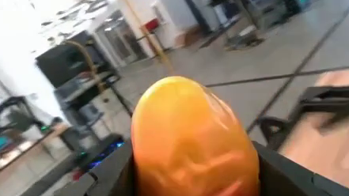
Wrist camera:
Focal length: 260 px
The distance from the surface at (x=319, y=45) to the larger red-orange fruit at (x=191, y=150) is 3.40 metres.
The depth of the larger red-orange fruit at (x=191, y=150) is 0.08 metres.
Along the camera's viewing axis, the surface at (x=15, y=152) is 2.34 metres out.
